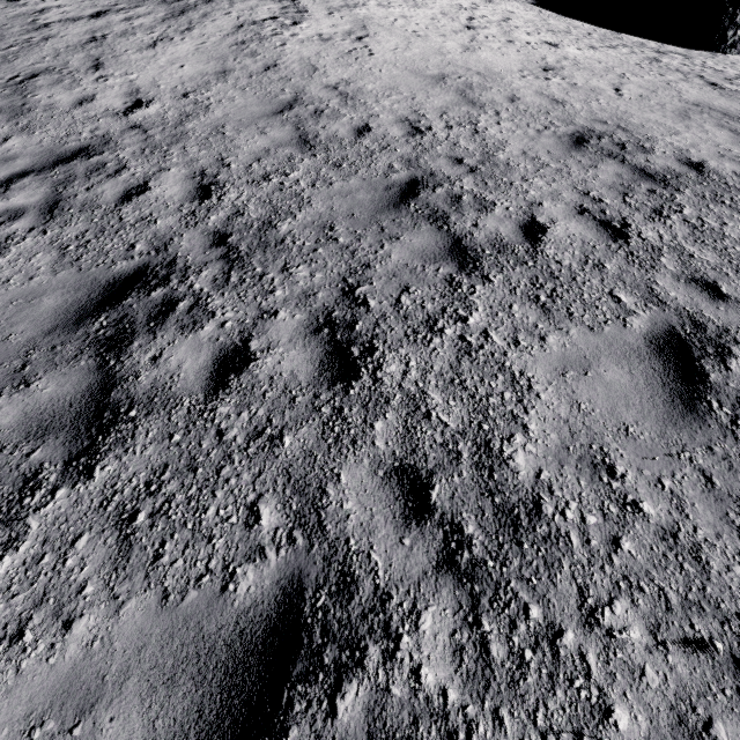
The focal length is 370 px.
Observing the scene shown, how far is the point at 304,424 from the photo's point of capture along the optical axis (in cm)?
299

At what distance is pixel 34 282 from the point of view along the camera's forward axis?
436 cm

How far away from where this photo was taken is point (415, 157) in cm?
636

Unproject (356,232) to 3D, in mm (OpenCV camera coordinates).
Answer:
(-174, -1795, 4848)

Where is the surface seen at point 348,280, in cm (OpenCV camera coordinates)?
(-24, -102, 420)

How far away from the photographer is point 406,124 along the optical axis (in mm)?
7184

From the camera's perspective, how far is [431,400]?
312 centimetres

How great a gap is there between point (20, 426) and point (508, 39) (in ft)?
57.8

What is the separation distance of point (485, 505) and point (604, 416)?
4.36 feet

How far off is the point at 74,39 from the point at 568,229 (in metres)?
12.8

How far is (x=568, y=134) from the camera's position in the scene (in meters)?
7.23

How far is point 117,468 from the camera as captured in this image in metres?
2.79

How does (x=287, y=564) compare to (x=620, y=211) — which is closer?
(x=287, y=564)

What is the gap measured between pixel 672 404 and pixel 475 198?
147 inches

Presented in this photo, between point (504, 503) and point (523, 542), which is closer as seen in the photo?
point (523, 542)

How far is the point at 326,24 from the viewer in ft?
36.9

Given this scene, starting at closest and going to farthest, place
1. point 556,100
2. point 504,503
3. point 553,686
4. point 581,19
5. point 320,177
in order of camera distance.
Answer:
1. point 553,686
2. point 504,503
3. point 320,177
4. point 556,100
5. point 581,19

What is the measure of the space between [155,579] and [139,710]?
2.02ft

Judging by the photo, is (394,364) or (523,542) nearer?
(523,542)

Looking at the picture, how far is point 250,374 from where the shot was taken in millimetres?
3352

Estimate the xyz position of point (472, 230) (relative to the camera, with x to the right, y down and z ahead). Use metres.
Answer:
(1.34, -1.82, 4.83)

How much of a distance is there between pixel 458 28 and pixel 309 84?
888 cm

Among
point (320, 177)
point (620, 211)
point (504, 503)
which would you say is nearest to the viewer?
point (504, 503)
